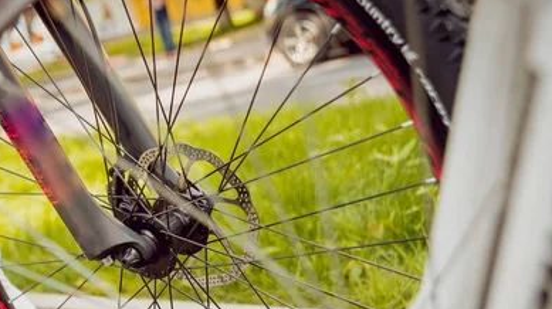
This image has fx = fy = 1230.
Could you estimate how far the disc brake rotor is from the camera, in m? No need to be exact. Tell me briefly. -> I'd say 1.3 metres.
When you look at this photo, can you tell me which of the two, point 121,247 or point 383,247, is positioned farther away from the camera that took it? Tell me briefly. -> It's point 383,247.
Between the disc brake rotor at 214,227 and point 532,172, how far is it, in m? No need to be exact. Tell me briefly. -> approx 0.5 metres
